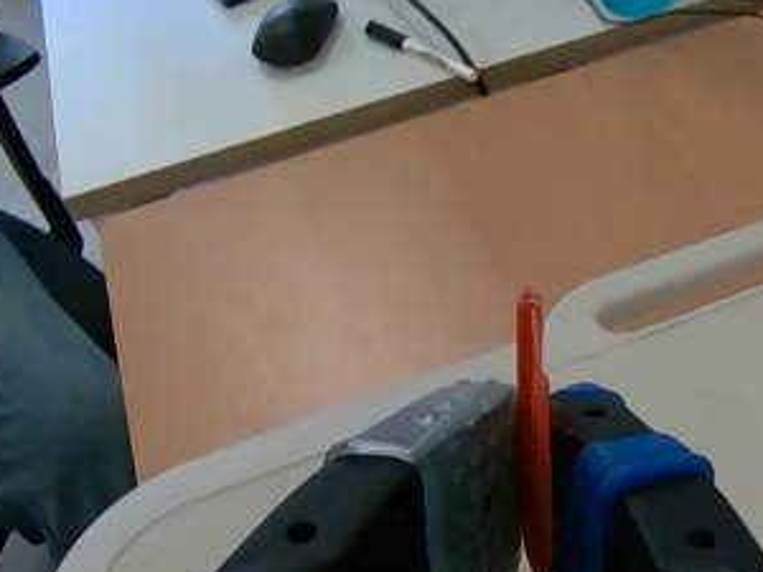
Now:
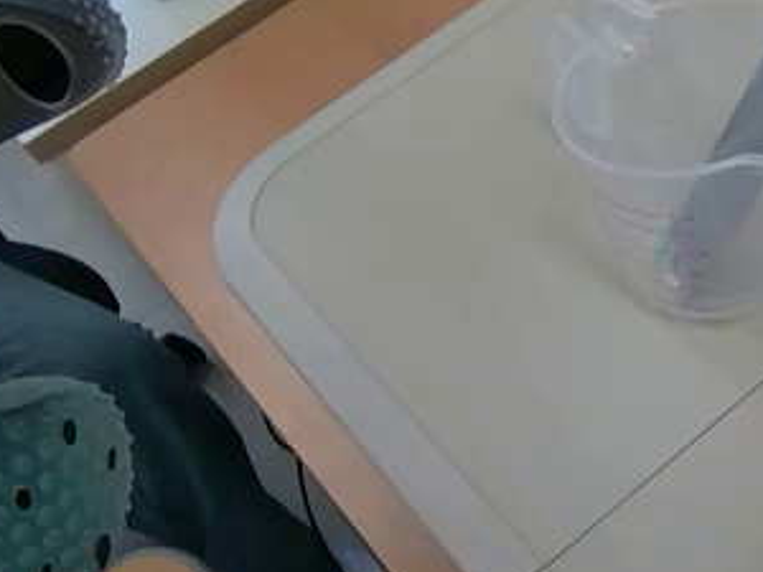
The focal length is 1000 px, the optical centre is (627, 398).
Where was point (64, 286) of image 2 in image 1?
[95, 315]
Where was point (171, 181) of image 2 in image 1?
[190, 300]
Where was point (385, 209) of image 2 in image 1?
out of view
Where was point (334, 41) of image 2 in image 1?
[422, 191]
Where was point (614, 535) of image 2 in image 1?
out of view
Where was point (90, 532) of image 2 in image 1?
on the gripper
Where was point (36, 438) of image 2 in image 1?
on the gripper
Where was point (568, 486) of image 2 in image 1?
out of view
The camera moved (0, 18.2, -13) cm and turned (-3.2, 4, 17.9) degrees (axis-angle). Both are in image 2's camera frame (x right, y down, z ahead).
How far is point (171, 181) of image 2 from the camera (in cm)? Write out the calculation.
In image 1: (190, 300)
Lens distortion: small
With the camera's turn undone = (190, 300) rotated by (3.2, -4, -17.9) degrees = (85, 396)
Parallax in y = 396 - 181 = 215 px
Pixels from centre = 396 - 398 = -2 px
Depth = (focal length × move down - pixels from centre × move ahead) / parallax = (1000 × 18.2 - (-2) × (-13)) / 215 = (18200 - 26) / 215 = 18174 / 215 = 84.5 cm
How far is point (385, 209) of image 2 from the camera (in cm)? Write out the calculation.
In image 1: out of view, so can't triangulate
Depth ≈ 45.0 cm
